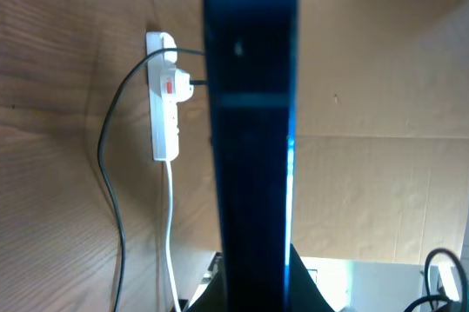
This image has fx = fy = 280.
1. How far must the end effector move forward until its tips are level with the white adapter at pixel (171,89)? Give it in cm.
36.2
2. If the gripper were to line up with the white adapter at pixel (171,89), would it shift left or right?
left
